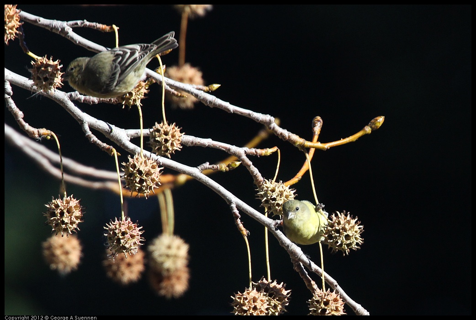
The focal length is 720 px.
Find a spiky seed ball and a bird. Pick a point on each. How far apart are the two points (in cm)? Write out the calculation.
Spiky seed ball: pixel (184, 78), depth ≈ 67.0 cm
Bird: pixel (115, 68), depth ≈ 50.4 cm
Difference across the image ≈ 3.7 cm
Depth difference = 67.0 − 50.4 = 16.6 cm
Total distance = √(difference across the image² + depth difference²) = √(3.7² + 16.6²) = 17.0 cm
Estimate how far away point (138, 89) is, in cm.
52.3
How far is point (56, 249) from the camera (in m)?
0.682
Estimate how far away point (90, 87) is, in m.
0.504
